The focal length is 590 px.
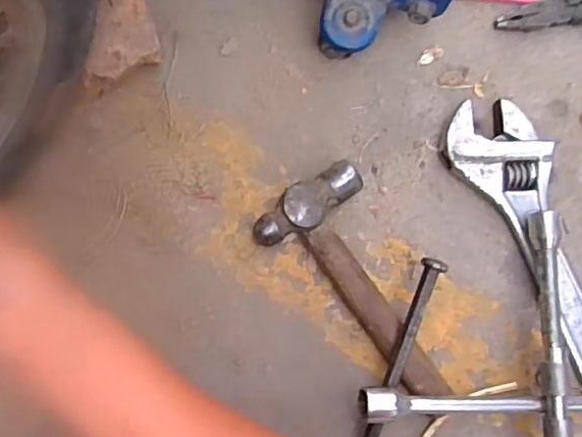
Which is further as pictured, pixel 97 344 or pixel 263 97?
pixel 263 97

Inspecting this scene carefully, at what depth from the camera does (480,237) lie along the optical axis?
595 mm

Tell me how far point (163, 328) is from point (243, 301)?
80 millimetres

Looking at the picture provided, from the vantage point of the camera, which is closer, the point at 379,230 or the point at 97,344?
the point at 97,344

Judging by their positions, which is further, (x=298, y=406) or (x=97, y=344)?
(x=298, y=406)

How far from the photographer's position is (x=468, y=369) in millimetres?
576

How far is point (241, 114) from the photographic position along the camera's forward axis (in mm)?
582

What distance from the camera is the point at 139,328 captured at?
550 mm

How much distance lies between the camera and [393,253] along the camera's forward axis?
1.920ft

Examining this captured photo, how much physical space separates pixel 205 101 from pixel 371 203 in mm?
189

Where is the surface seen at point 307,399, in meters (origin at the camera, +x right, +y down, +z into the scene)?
(0.015, 0.171, 0.556)

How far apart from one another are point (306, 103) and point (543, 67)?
0.775 ft

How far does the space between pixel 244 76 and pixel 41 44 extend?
203 mm

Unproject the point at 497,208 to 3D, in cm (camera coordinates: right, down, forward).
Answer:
(19.6, -0.8, 59.0)

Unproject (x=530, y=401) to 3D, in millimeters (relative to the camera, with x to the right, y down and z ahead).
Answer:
(213, 164, 544)

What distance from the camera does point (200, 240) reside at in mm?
564

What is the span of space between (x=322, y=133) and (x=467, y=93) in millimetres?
148

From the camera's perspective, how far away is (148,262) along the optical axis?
557mm

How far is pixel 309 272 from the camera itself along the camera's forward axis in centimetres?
57.6

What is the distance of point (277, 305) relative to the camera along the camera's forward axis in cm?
56.6

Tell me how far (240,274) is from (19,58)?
265mm
